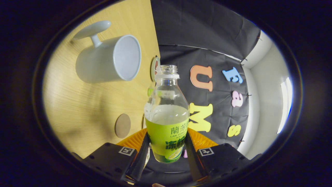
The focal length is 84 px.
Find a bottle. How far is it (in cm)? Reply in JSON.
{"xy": [167, 117], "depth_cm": 9.0}
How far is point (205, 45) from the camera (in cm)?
78.5
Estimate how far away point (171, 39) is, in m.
0.738
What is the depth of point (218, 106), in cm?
79.7
